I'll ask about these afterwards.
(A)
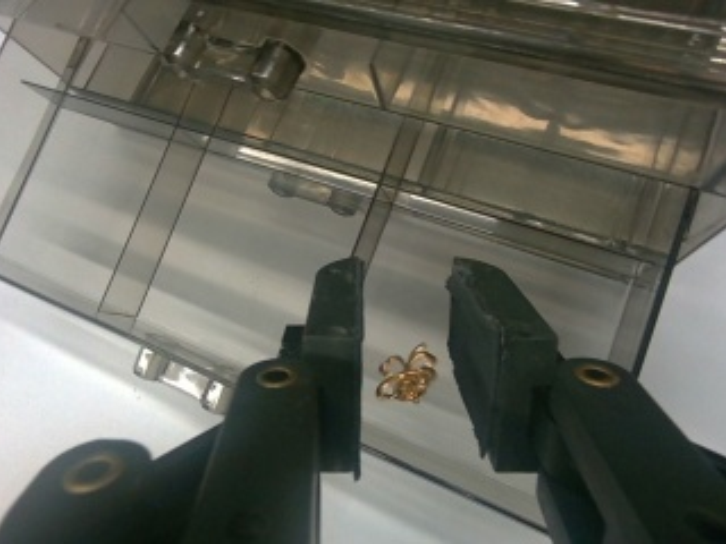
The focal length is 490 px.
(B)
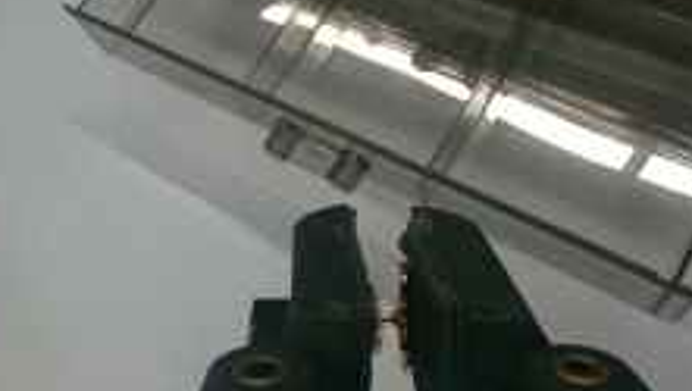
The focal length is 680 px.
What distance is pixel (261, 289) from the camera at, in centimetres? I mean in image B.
I'd estimate 24.7 cm.
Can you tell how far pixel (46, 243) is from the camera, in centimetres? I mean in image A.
22.4 cm or so.
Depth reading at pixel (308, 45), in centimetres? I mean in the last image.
Close to 29.7 cm.
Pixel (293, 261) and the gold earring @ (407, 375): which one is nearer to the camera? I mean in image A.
The gold earring @ (407, 375), it seems.
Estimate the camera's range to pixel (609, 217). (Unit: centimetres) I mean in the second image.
Somewhere near 23.7 cm.
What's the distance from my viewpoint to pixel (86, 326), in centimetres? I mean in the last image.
Looks like 25.3 cm.
